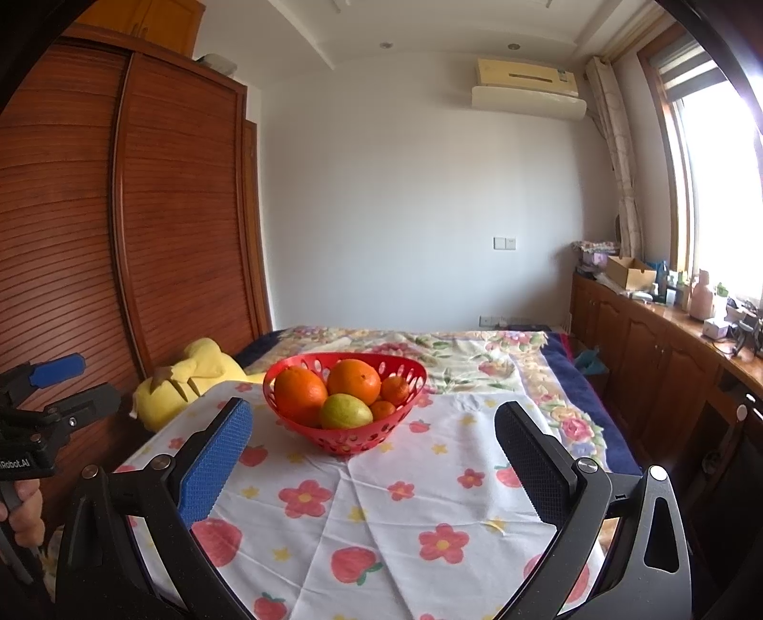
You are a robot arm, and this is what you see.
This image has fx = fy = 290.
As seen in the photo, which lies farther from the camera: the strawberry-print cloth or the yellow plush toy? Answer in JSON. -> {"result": "yellow plush toy"}
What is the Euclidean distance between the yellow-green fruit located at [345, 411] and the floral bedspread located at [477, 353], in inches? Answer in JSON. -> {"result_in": 41.8}
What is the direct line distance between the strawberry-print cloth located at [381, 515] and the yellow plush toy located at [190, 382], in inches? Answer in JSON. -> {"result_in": 27.1}
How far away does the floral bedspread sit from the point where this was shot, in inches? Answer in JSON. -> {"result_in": 50.1}
